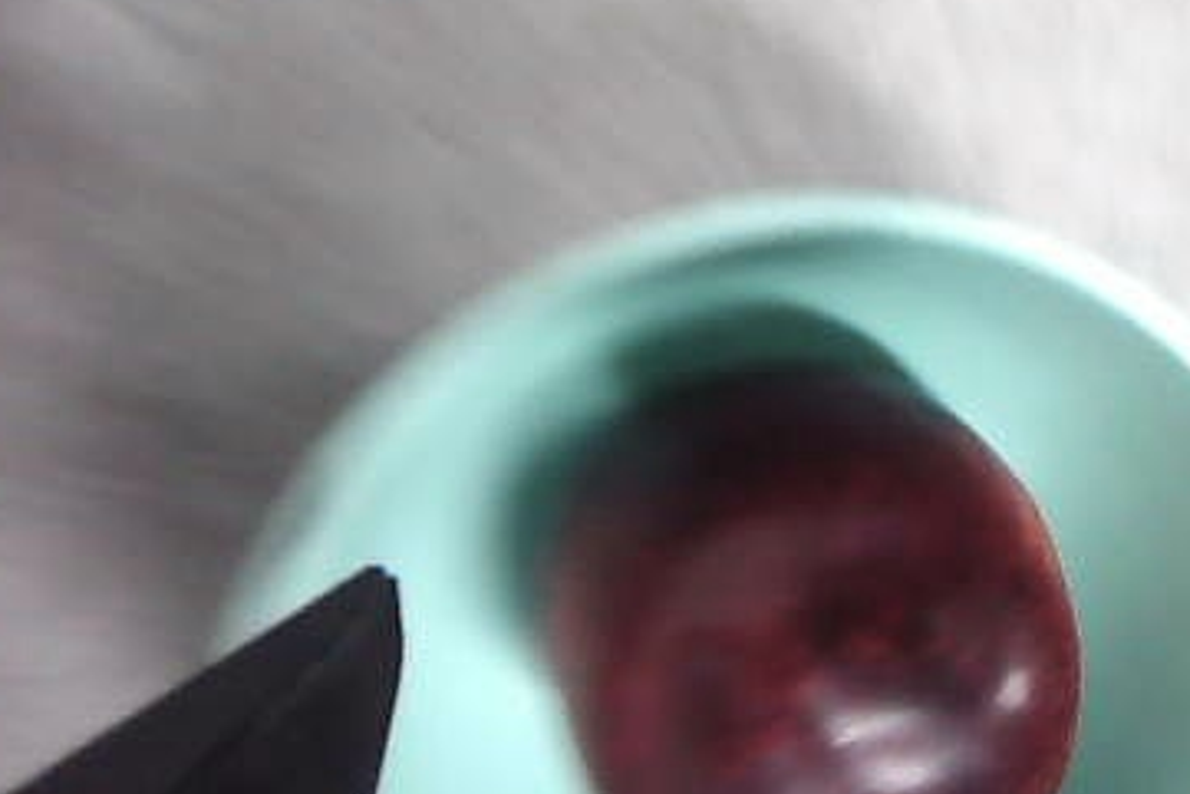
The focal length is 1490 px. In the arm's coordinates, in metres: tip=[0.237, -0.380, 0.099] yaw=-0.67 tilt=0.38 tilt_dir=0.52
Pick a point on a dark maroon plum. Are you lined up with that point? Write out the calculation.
Dark maroon plum: at (815, 627)
Spot straight below the gripper: (792, 533)
Error right in the picture ~ 0.002 m
Error up in the picture ~ -0.009 m
Picture right, in the arm's axes = (cos(yaw), sin(yaw)) = (cos(-0.67), sin(-0.67)) = (0.784, -0.621)
Picture up, in the arm's axes = (-sin(yaw), cos(yaw)) = (0.621, 0.784)
Move = error right * picture right + error up * picture up = 0.002 * (0.784, -0.621) + (-0.009) * (0.621, 0.784) = (-0.004, -0.008) m
Goal = tip + move = (0.237, -0.380) + (-0.004, -0.008) = (0.233, -0.388) m
Distance to move = sqrt((-0.004)**2 + (-0.008)**2) = 0.009 m
Lined up (within 0.02 m)? 0.009 < 0.02, so yes
